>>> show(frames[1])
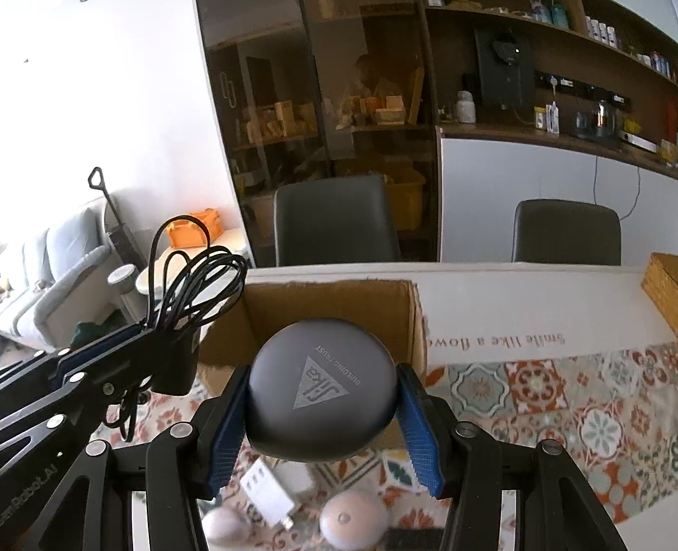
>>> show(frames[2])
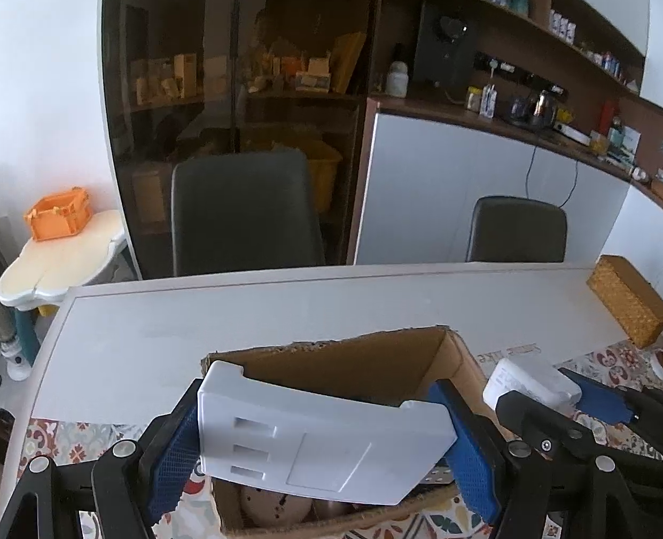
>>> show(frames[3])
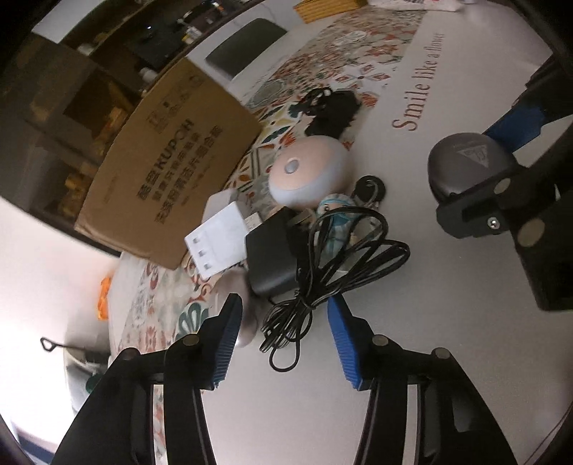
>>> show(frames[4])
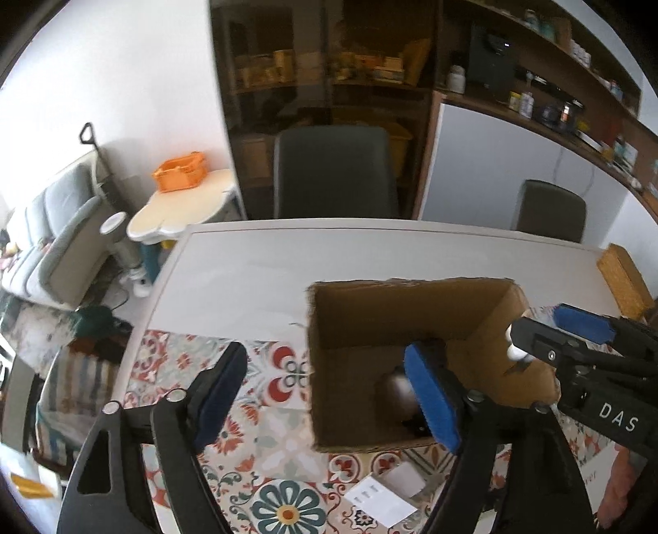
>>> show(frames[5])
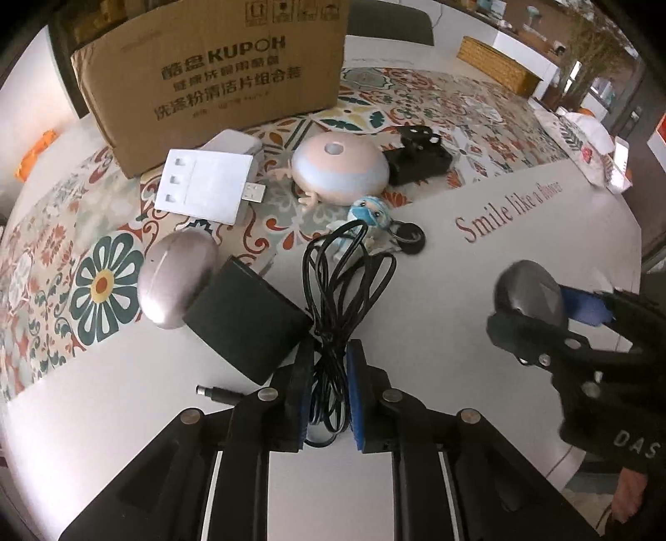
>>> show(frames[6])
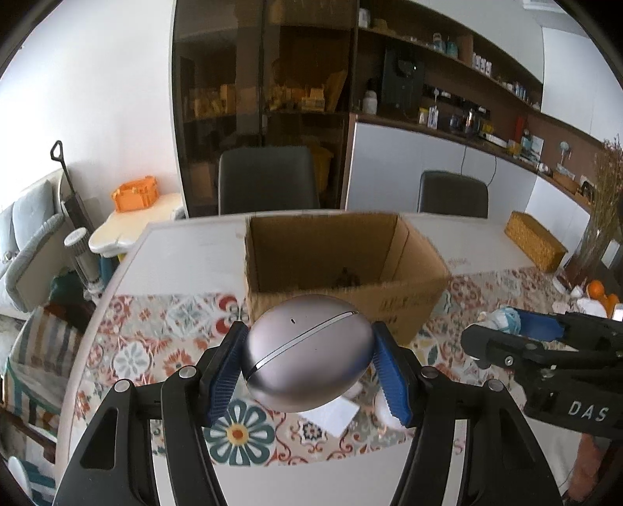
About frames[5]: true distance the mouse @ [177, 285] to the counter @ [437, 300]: 157 mm
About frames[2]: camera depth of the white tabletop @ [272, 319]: 506 mm
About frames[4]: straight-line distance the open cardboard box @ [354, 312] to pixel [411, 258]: 258 mm
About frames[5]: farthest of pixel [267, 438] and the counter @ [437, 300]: the counter @ [437, 300]
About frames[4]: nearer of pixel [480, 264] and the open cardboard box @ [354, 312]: the open cardboard box @ [354, 312]
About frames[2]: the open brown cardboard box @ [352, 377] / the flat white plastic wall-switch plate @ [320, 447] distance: 241 mm
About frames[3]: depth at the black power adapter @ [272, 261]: 144 mm
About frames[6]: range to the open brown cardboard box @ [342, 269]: 406 mm
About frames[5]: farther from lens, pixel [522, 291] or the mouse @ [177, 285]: the mouse @ [177, 285]
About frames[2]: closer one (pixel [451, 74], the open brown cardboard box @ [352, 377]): the open brown cardboard box @ [352, 377]
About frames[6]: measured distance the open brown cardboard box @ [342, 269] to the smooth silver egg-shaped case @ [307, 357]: 322 mm
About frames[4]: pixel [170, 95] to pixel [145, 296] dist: 1256 mm
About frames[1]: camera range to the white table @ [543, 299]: 526 mm
